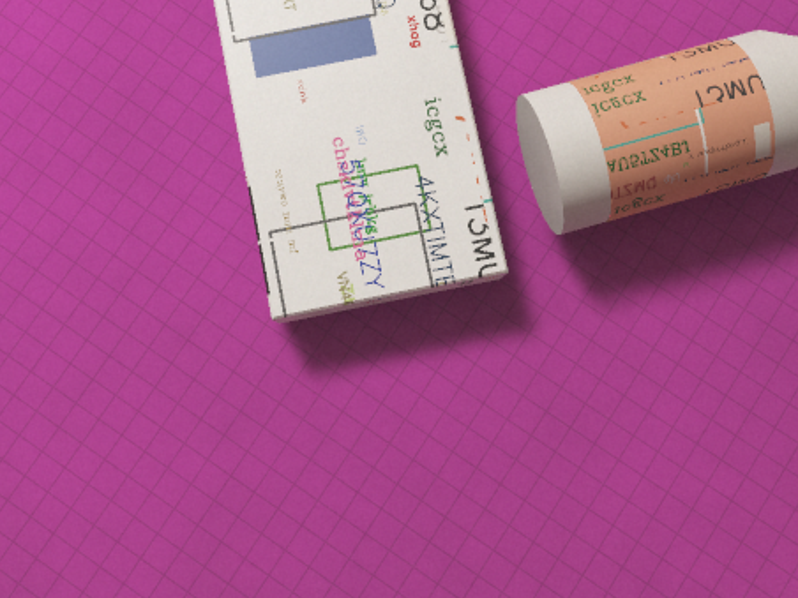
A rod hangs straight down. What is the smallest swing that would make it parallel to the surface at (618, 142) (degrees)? 82
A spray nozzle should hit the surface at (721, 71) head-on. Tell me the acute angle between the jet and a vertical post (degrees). 25
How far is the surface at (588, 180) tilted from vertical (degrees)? 59
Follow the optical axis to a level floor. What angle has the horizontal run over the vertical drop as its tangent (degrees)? 4
